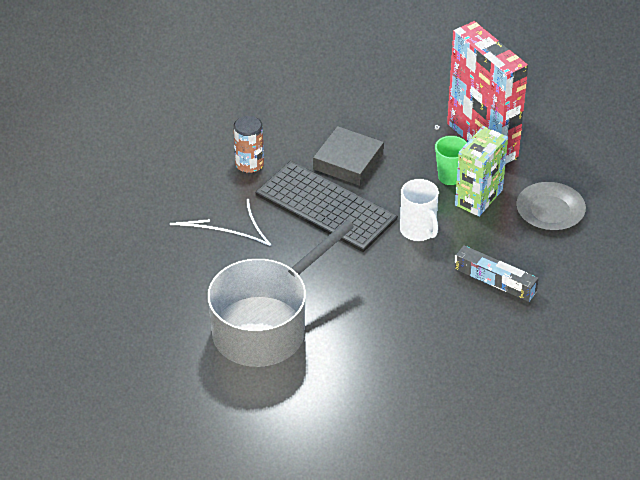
| measured distance the keyboard located at (326, 205) to pixel (257, 139) | 0.7 feet |
| line length the cup located at (448, 158) to the mug located at (419, 210) | 0.6 feet |
| the keyboard located at (326, 205) z-depth | 12.6 feet |
| the cup located at (448, 158) depth | 12.5 feet |
